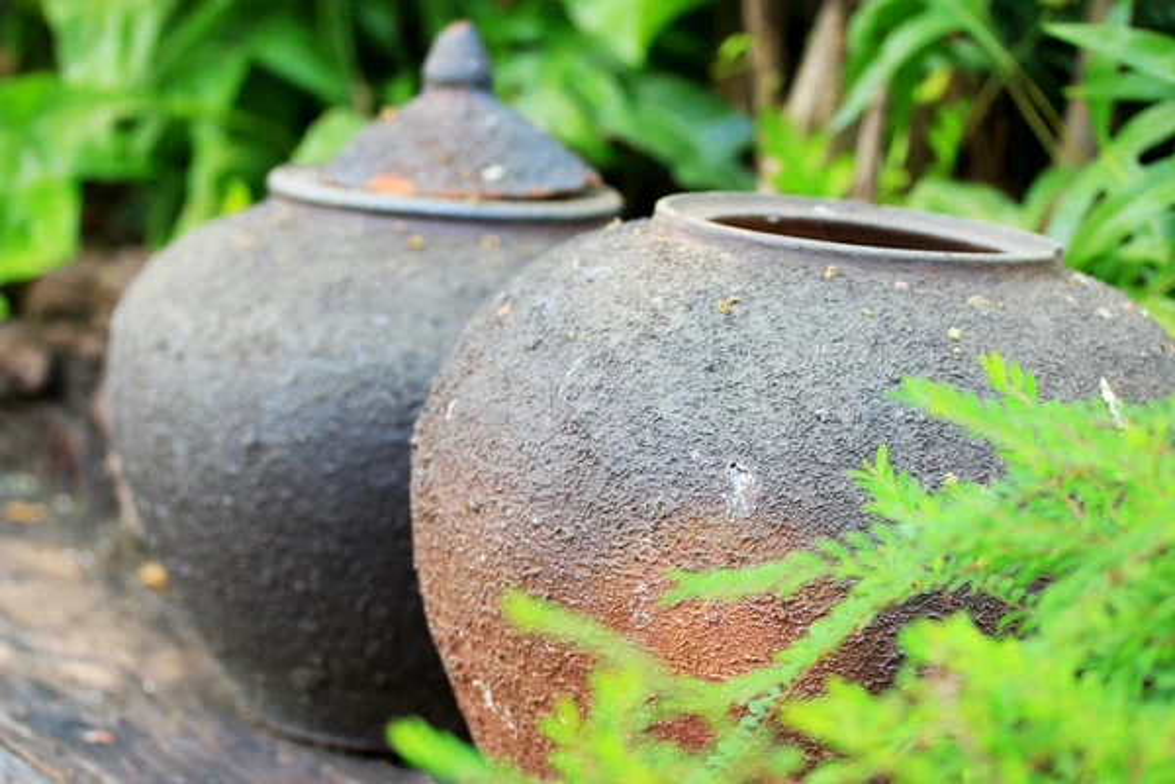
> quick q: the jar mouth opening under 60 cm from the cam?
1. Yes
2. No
2
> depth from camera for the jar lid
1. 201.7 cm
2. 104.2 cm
2
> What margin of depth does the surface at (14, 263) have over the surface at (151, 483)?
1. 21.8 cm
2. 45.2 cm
2
